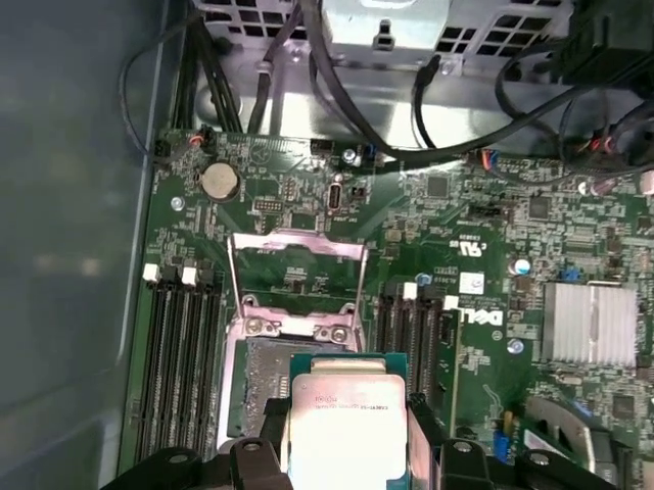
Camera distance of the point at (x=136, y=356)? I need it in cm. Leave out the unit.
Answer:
22.2
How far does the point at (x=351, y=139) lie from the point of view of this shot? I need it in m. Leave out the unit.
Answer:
0.246
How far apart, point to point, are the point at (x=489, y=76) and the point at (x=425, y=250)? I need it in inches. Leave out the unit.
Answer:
4.7
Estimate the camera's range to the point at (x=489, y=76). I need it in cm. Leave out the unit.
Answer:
25.0
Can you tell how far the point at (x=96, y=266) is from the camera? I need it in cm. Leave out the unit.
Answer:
18.9
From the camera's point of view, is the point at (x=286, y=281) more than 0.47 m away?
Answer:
No
